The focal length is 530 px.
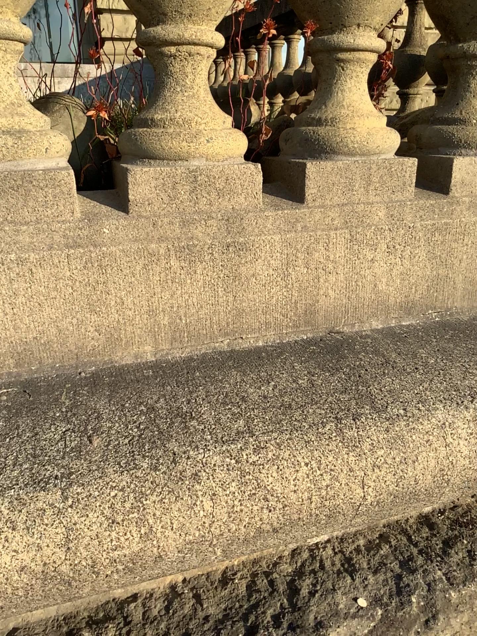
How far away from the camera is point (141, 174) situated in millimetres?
701

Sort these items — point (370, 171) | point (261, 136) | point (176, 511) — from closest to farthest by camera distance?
point (176, 511)
point (370, 171)
point (261, 136)

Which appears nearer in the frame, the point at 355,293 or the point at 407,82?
the point at 355,293

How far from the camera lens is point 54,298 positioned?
0.68m

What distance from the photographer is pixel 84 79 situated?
861 millimetres

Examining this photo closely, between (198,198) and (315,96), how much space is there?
27 centimetres

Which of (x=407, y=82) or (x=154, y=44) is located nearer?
(x=154, y=44)

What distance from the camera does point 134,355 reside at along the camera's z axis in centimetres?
74

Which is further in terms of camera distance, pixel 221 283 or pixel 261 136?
pixel 261 136

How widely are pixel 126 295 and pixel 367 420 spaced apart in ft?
1.14

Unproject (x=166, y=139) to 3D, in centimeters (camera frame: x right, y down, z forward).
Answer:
(-9, -23, 71)

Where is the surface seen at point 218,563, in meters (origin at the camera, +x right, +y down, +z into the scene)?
(-0.02, 0.29, 0.60)

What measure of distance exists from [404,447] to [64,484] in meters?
0.38

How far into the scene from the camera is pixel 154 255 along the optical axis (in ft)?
2.31

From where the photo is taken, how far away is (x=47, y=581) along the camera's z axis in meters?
0.51

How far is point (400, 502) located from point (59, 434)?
0.41m

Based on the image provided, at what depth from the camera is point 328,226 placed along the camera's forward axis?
78cm

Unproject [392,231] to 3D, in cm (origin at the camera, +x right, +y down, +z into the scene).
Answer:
(24, -12, 82)

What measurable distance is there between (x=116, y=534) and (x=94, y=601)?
132 millimetres

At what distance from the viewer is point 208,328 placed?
2.51 feet

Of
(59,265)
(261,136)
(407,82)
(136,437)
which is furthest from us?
(407,82)

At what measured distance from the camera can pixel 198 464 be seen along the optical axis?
57 cm

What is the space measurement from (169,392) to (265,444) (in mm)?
149
